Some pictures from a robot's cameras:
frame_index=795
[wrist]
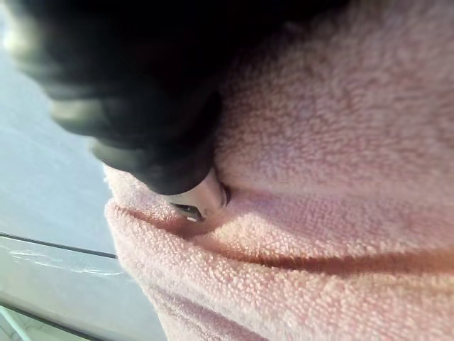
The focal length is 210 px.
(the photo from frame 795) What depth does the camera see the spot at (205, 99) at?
0.064 metres

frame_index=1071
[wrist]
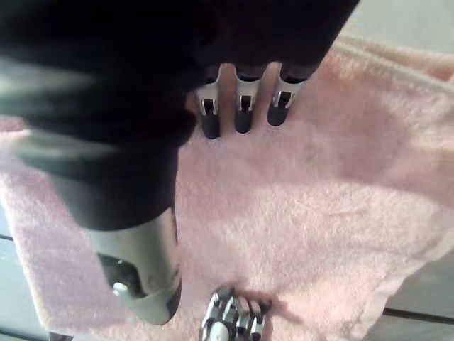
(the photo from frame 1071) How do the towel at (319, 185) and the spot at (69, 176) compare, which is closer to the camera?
the spot at (69, 176)

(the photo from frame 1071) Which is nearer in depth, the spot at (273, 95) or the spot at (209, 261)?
the spot at (273, 95)

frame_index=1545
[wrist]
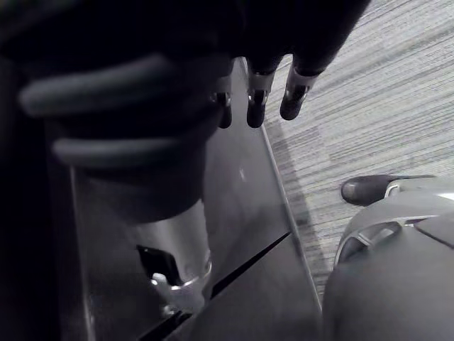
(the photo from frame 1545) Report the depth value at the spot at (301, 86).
0.131 metres

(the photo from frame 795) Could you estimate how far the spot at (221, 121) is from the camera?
0.078 metres

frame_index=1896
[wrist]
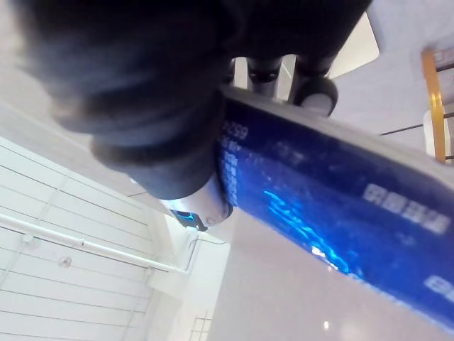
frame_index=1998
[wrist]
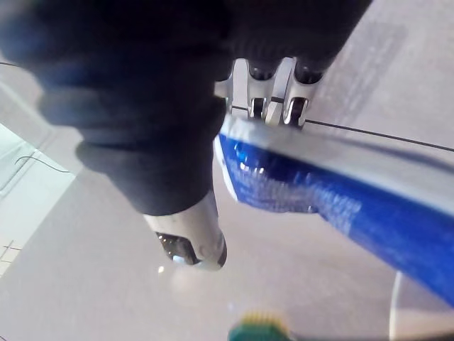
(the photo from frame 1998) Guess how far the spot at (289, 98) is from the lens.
0.146 metres

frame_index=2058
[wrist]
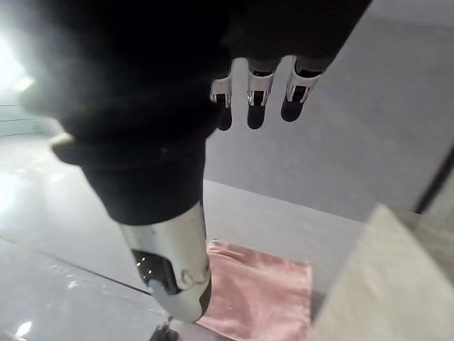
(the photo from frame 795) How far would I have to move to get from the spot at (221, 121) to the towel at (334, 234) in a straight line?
0.061 metres

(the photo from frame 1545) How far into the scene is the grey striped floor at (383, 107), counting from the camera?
0.563 metres

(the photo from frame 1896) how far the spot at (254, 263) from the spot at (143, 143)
0.911 metres

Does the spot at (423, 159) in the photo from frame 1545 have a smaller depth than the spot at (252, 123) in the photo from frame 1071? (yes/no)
no

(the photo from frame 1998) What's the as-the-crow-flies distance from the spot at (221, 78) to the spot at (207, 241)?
0.066 metres

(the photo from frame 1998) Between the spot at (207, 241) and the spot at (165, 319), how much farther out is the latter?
0.392 metres

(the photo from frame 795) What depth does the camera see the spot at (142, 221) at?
0.104 metres

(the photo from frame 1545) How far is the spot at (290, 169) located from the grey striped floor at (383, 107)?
0.281 metres

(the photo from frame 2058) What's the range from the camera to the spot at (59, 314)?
0.587 metres

